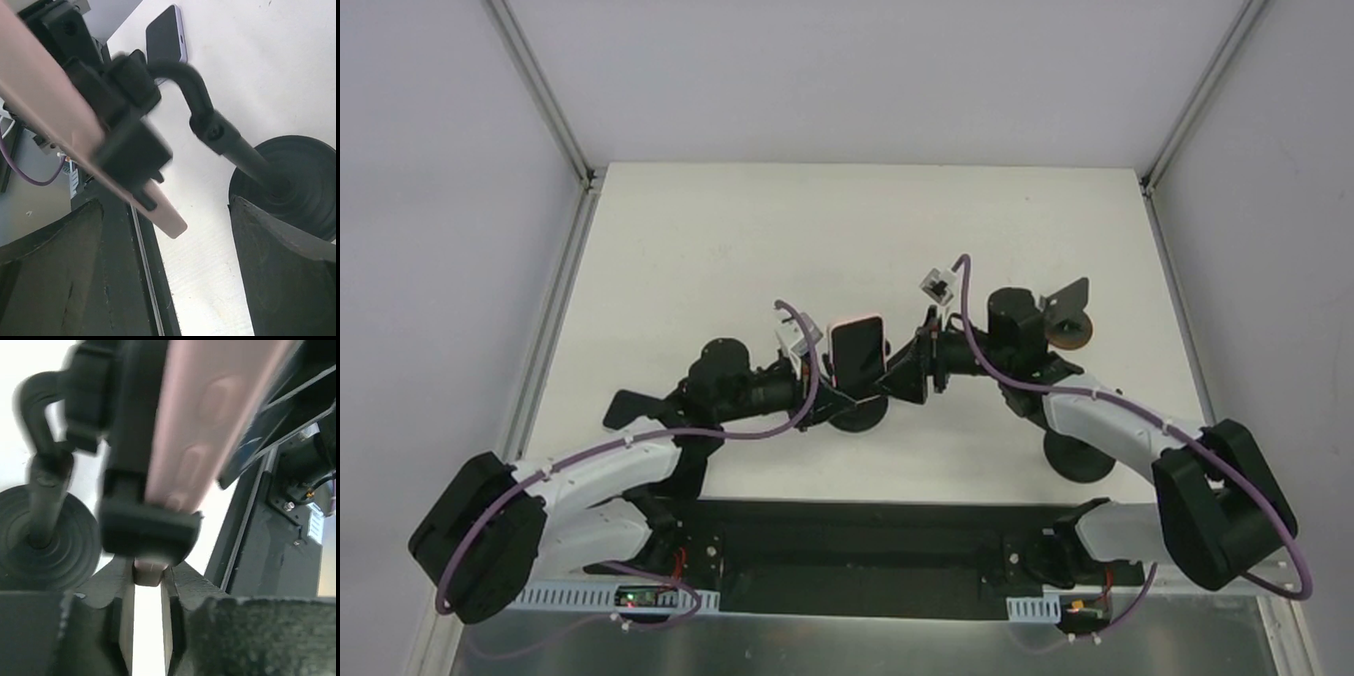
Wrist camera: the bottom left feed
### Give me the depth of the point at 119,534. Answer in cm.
7

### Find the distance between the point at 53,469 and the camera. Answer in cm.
13

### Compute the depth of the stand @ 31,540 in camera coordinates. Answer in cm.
22

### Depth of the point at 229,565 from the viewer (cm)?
34

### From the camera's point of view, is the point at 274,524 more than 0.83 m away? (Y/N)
N

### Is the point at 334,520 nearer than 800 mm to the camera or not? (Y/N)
Y

